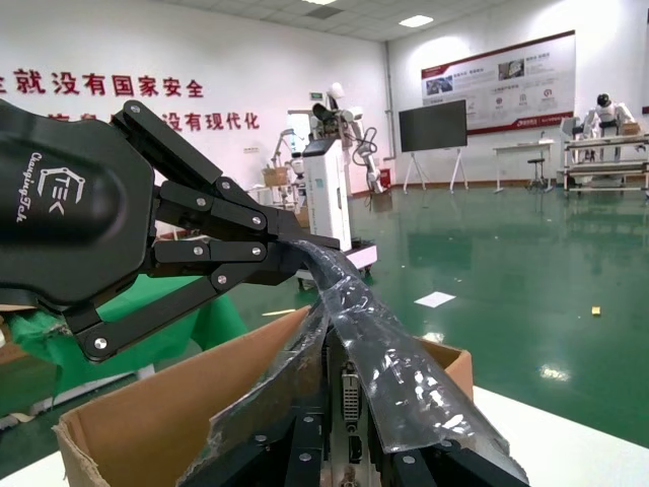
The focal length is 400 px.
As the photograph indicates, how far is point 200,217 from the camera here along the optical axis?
0.610ft

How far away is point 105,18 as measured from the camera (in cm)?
465.3

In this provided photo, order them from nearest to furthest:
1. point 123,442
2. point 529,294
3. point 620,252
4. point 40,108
point 123,442, point 529,294, point 620,252, point 40,108

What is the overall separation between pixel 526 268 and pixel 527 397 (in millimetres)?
1713

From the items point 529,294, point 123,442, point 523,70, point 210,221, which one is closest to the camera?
point 210,221

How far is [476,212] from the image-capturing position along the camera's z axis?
5.24 metres

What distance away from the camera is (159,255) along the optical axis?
0.17 m

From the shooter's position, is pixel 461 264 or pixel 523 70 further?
pixel 523 70

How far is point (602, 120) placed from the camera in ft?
17.31

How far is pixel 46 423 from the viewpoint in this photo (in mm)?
1851

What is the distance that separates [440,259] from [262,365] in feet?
10.74

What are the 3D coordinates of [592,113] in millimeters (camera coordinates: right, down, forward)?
(3587, -1793, 5299)

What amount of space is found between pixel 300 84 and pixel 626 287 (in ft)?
17.11

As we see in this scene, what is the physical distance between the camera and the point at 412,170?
700.6 cm

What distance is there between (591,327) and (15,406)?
303.3 cm

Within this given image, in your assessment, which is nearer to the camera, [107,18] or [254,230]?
[254,230]

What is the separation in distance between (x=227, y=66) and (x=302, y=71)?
124.4cm

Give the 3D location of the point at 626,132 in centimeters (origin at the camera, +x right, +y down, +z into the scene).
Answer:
(387.9, -147.3, 508.7)

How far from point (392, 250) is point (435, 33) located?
4331 mm

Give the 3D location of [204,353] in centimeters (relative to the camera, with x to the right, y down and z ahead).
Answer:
(-14.0, 12.3, 45.3)

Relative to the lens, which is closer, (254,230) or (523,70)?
(254,230)

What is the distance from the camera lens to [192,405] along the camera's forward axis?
0.44 metres

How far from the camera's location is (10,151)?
0.14 metres
